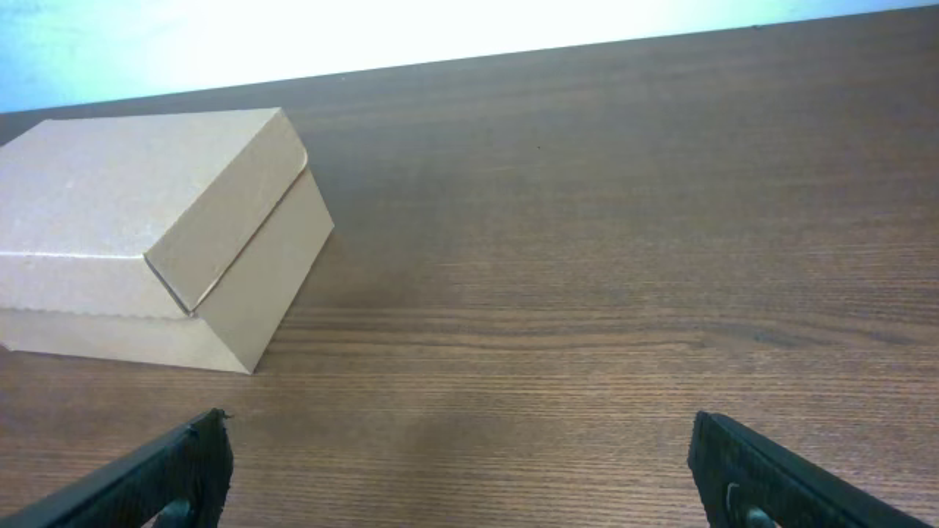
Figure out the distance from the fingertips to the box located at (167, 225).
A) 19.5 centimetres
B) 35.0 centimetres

A

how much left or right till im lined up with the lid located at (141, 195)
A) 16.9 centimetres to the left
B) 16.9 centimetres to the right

A

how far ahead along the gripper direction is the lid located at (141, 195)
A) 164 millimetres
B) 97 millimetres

A

